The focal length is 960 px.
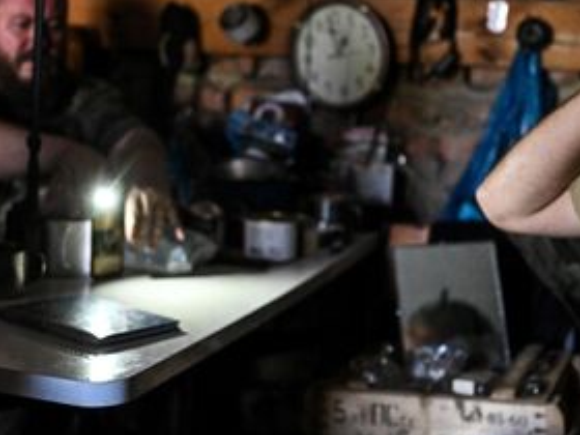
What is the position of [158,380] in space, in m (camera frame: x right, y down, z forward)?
(-0.22, 0.28, 1.71)

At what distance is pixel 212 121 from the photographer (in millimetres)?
3728

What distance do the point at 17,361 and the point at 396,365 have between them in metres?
1.29

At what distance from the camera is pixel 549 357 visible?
2.78 metres

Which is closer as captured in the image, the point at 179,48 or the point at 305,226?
the point at 305,226

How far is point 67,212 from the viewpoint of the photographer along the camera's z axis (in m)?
2.58

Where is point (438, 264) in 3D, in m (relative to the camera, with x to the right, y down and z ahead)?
(0.44, 0.14, 2.87)

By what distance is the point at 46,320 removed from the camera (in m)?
1.91

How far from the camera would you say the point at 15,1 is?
10.1ft

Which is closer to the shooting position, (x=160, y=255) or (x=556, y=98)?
(x=160, y=255)

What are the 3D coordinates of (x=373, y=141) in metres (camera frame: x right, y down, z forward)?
(0.30, -0.27, 3.38)

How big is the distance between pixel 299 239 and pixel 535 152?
1.02 metres

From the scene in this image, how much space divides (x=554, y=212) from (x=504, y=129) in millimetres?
1294

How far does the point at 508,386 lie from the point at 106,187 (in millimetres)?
1152

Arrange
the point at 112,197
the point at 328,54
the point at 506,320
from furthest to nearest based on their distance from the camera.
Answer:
the point at 328,54 → the point at 506,320 → the point at 112,197

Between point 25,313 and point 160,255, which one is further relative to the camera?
point 160,255

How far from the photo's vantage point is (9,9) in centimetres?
310

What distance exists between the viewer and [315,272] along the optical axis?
2564mm

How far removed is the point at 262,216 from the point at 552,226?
1.06 metres

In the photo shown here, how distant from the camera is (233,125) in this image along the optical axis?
3.40 metres

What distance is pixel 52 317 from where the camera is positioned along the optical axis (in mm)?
1930

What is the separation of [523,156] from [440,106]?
1.53 m

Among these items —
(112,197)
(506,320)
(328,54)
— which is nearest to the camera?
(112,197)
